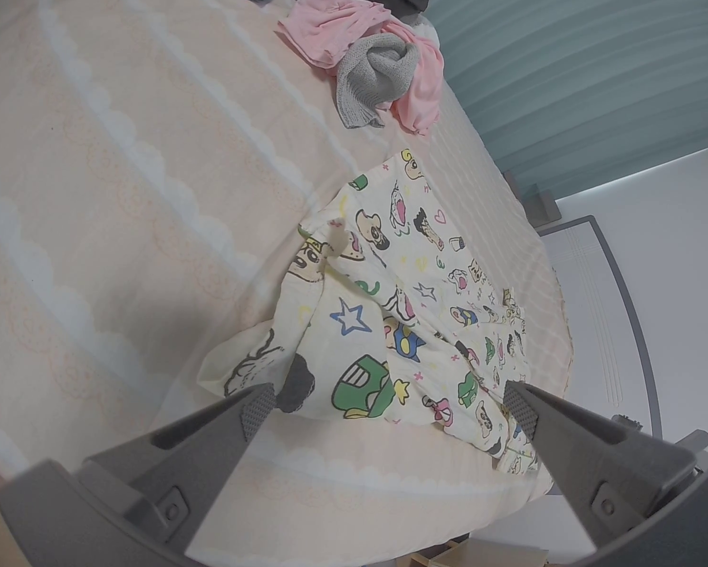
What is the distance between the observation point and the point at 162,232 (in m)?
0.109

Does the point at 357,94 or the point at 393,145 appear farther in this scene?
the point at 393,145

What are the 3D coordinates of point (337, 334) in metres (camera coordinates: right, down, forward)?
(-0.010, 0.030, 0.143)

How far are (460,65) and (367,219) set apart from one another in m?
1.465

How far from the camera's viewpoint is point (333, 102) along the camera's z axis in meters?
0.233

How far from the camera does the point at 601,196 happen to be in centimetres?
108.4

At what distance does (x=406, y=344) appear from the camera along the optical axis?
0.691 ft

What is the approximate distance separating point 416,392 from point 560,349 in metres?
0.803

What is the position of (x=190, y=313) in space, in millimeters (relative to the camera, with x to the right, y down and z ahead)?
(-81, 16, 112)

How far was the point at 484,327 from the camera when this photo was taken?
1.138ft

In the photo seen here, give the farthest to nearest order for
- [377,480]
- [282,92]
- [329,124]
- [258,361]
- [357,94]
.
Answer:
[357,94] > [329,124] > [282,92] > [377,480] > [258,361]

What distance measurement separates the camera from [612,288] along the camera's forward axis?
0.841 metres

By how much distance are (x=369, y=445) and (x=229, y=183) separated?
200mm

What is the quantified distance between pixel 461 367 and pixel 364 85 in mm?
345

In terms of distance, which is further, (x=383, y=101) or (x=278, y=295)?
(x=383, y=101)

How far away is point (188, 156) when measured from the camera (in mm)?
122

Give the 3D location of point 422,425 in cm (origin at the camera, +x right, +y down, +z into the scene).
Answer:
(5.9, 13.2, 20.4)

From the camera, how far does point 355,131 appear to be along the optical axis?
250 mm

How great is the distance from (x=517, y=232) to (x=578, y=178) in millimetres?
1062

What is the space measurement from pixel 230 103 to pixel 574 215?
188.5 cm

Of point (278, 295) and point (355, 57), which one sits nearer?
point (278, 295)

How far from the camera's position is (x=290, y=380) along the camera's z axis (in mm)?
123

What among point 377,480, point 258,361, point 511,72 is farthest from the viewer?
point 511,72
